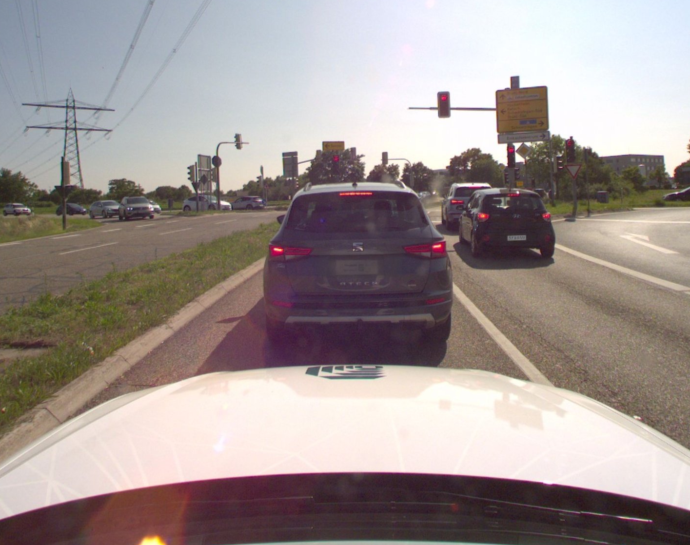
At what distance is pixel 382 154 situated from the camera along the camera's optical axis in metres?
50.1

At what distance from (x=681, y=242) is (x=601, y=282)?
6.54m

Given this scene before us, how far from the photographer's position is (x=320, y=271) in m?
4.11

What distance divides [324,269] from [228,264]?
16.2 ft

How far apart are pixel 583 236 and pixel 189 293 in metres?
11.8

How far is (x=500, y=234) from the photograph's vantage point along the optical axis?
9945mm

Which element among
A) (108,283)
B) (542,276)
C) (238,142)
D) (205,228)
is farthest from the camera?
(238,142)

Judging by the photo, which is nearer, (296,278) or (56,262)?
(296,278)

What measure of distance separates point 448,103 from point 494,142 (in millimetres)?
3104

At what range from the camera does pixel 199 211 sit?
107ft

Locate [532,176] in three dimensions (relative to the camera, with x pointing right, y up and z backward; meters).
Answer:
(26.59, 13.54, -66.36)

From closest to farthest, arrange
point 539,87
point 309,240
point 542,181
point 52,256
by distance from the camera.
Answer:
point 309,240
point 52,256
point 539,87
point 542,181

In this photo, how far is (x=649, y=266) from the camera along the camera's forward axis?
29.1ft

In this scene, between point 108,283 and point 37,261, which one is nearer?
point 108,283

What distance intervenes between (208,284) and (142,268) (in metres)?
2.04

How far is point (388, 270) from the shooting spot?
4.14m

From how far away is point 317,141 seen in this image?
25749 millimetres

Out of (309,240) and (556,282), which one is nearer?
(309,240)

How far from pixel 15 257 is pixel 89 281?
5101 mm

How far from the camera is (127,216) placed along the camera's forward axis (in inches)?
1216

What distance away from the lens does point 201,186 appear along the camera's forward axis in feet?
111

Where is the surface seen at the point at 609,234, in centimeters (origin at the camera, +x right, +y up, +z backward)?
(797, 120, -1442)

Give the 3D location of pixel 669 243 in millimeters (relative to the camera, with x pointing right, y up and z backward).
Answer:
(8066, 752, -11951)
